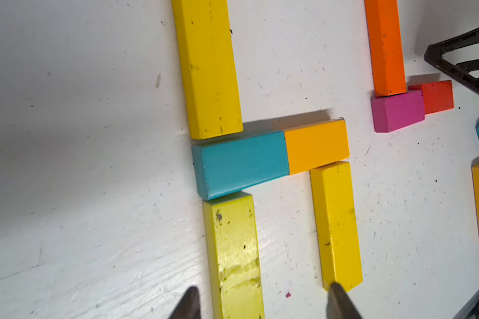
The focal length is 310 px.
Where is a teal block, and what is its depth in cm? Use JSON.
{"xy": [234, 164], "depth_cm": 18.4}
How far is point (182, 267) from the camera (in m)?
0.180
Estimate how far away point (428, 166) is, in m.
0.327
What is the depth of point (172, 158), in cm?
17.9
